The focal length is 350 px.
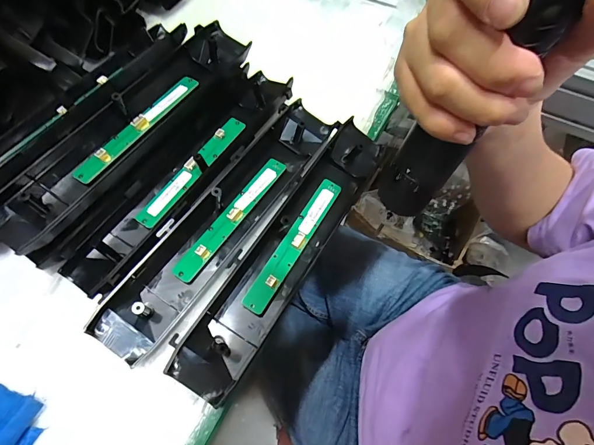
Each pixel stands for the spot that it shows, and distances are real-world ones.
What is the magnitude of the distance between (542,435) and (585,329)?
0.065 metres

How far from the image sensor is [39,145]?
0.911ft

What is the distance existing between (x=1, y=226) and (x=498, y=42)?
33.3 centimetres

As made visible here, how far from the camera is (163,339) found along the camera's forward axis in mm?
263

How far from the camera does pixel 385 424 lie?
34.2 centimetres

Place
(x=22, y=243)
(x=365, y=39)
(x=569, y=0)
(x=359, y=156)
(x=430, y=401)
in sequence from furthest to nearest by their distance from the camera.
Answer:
(x=365, y=39) → (x=359, y=156) → (x=430, y=401) → (x=22, y=243) → (x=569, y=0)

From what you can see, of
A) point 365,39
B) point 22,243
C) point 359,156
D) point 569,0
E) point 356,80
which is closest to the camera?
point 569,0

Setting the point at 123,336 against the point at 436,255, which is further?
the point at 436,255

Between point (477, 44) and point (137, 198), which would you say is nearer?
point (477, 44)

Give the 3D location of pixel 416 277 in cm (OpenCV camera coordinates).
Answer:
(16.6, 7.7, 48.3)

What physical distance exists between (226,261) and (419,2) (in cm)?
40.7

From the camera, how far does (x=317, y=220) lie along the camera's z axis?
314 mm

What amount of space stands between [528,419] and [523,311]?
7.5 centimetres

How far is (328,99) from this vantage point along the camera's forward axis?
59.8 cm

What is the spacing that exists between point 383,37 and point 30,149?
16.14 inches

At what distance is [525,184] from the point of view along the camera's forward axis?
0.305 meters

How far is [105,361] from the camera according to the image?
263 mm

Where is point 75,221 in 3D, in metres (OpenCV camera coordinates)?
(-0.178, -0.001, 0.280)

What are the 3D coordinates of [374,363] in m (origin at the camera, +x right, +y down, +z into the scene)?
(0.085, 0.156, 0.384)

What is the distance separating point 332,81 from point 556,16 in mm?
458

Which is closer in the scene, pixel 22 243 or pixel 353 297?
pixel 22 243

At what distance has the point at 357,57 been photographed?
50.4 cm

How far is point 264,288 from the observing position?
0.923 ft
